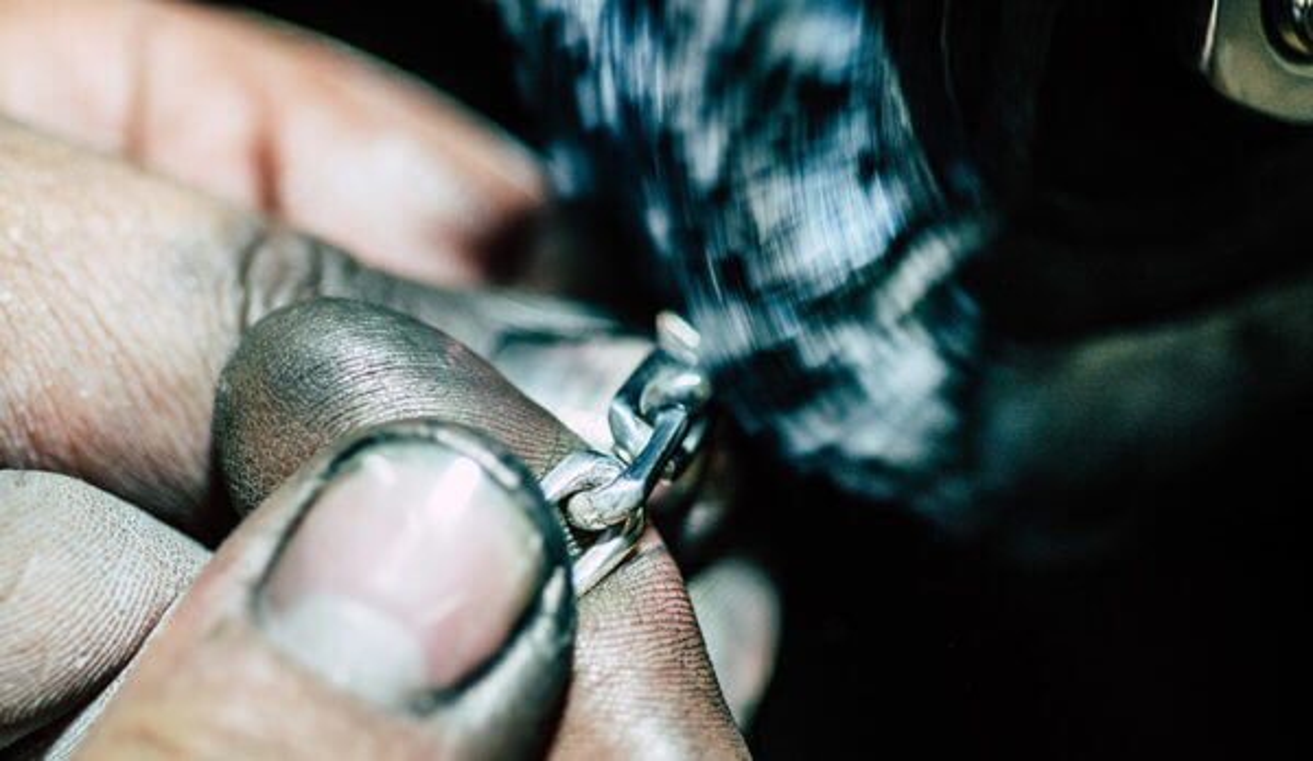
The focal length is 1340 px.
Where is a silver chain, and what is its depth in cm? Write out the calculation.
Position in the image: (637, 451)
Endpoints: (576, 593), (694, 331)
Apparent span = sqrt((694 - 576)^2 + (593 - 331)^2) = 287 px
Real span: about 1.6 cm
Distance = focal length * real span / apparent span = 1340 * 1.6 / 287 = 7.5 cm
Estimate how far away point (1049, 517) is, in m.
0.098
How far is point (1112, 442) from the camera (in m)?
0.097
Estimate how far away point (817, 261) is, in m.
0.090
